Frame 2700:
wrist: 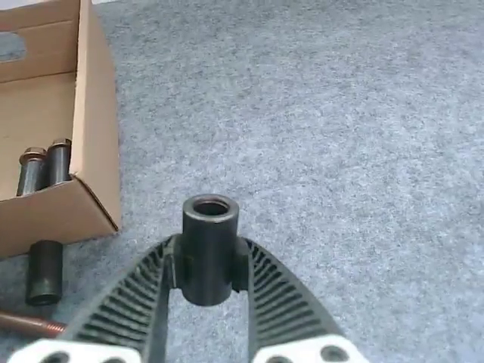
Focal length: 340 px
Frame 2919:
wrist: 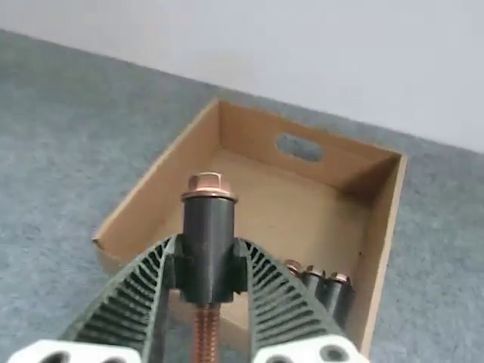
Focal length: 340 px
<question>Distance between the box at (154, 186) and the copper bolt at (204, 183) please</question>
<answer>Approximately 16.4 cm.</answer>
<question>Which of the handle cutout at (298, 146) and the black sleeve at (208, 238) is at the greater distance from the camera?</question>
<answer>My answer is the handle cutout.</answer>
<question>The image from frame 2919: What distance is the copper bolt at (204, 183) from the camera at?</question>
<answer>Roughly 12.0 cm.</answer>
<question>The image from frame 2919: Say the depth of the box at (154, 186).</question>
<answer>The depth is 27.3 cm.</answer>
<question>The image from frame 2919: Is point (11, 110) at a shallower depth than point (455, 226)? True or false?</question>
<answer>false</answer>
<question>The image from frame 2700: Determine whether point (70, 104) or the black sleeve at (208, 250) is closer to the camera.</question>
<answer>The black sleeve at (208, 250), I think.</answer>
